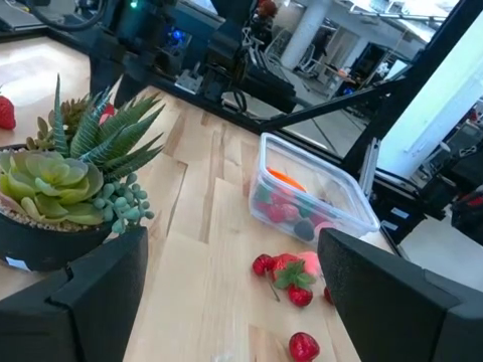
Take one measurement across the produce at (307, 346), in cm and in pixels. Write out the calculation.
Real span ≈ 2.3 cm
Endpoints: (289, 346), (318, 346)
Apparent span = 318 − 289 = 29 px
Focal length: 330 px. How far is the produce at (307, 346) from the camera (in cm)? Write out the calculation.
Distance from the camera = focal length × real span ÷ apparent span = 330 × 2.3 ÷ 29 = 26.2 cm
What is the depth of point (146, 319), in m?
0.236
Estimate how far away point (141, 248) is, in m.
0.095
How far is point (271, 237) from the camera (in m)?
0.393
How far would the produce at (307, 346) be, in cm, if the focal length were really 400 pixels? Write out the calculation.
Distance from the camera = focal length × real span ÷ apparent span = 400 × 2.3 ÷ 29 = 31.7 cm
